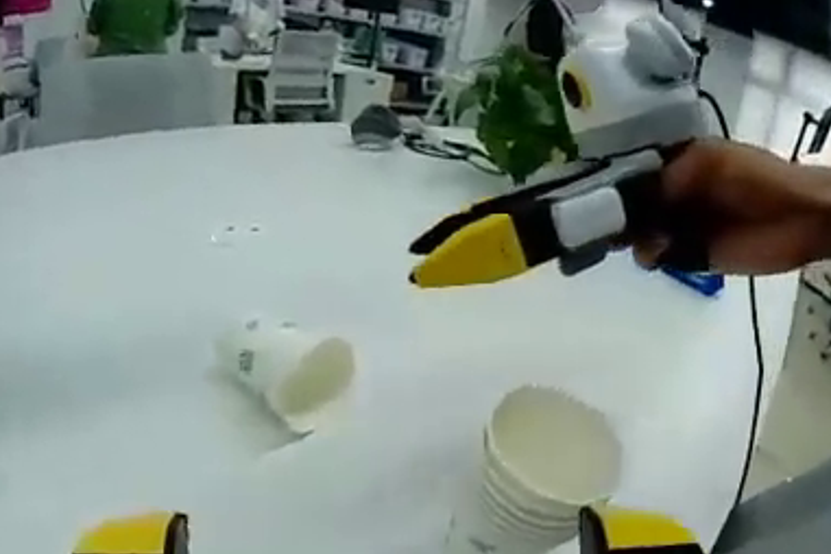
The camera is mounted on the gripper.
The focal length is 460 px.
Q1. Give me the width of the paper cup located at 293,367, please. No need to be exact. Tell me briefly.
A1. 2 inches

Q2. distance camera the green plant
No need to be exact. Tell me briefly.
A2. The green plant sits about 30 inches away.

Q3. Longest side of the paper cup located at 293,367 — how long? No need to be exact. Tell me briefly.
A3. 4 inches or so.

